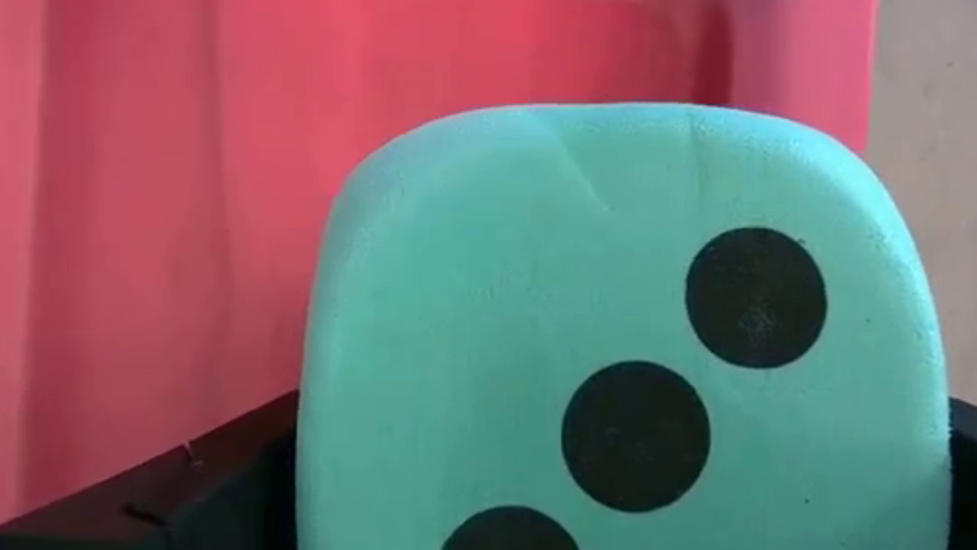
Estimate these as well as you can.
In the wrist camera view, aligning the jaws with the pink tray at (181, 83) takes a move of 104 mm left and 51 mm up.
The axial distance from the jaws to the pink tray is 69 mm.
